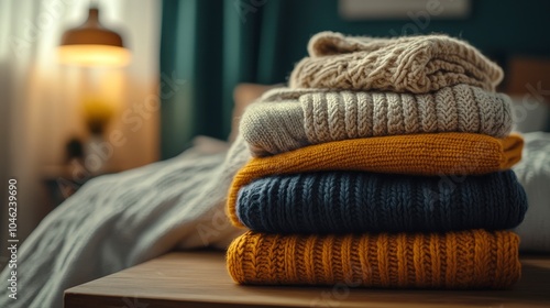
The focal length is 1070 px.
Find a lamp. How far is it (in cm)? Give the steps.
Location: (92, 45)
Edge pixels: (62, 40), (129, 51)
Span in pixels = √((129 - 62)² + (51 - 40)²) = 68 px
True span ≈ 22.9 cm
Distance from the camera = focal length · true span / span in pixels = 1070 · 22.9 / 68 = 360.3 cm
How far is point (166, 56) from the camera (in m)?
4.056
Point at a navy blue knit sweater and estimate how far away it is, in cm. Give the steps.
Location: (380, 204)
Edge pixels: (237, 204), (525, 201)
Span in pixels = √((525 - 237)² + (204 - 201)²) = 288 px
True span ≈ 35.3 cm
Distance from the camera = focal length · true span / span in pixels = 1070 · 35.3 / 288 = 131.1 cm
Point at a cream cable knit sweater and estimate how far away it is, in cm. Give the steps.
Location: (367, 116)
Edge pixels: (242, 122), (508, 109)
Span in pixels = √((508 - 242)² + (122 - 109)²) = 266 px
True span ≈ 33.5 cm
Distance from the camera = focal length · true span / span in pixels = 1070 · 33.5 / 266 = 134.8 cm
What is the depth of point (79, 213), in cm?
186.8
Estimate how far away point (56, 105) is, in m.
4.155
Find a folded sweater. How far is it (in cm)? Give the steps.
Location: (388, 157)
Edge pixels: (239, 171), (523, 144)
Span in pixels = √((523 - 239)² + (171 - 144)²) = 285 px
True span ≈ 34.9 cm
Distance from the camera = focal length · true span / span in pixels = 1070 · 34.9 / 285 = 131.0 cm
